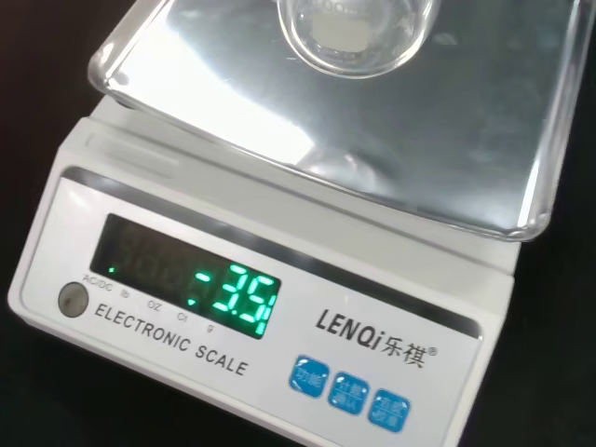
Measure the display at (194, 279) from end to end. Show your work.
Real span ≈ 7.7 cm
Edges: (99, 241), (271, 310)
Apparent span = √((271 − 99)² + (310 − 241)²) = 185 px
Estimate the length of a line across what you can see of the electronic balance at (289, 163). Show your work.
Real span ≈ 18.6 cm
Edges: (107, 95), (518, 249)
Apparent span = √((518 − 107)² + (249 − 95)²) = 439 px
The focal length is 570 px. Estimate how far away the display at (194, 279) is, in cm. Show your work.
Distance = focal length × real span / apparent span = 570 × 7.7 / 185 = 23.7 cm
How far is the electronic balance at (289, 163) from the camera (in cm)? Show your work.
Distance = focal length × real span / apparent span = 570 × 18.6 / 439 = 24.2 cm
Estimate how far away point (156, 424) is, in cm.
24.7
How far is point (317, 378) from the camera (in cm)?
22.0
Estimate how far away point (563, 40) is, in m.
0.251
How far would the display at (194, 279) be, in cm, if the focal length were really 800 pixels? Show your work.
Distance = focal length × real span / apparent span = 800 × 7.7 / 185 = 33.3 cm
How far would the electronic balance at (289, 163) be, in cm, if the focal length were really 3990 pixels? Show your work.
Distance = focal length × real span / apparent span = 3990 × 18.6 / 439 = 169.1 cm
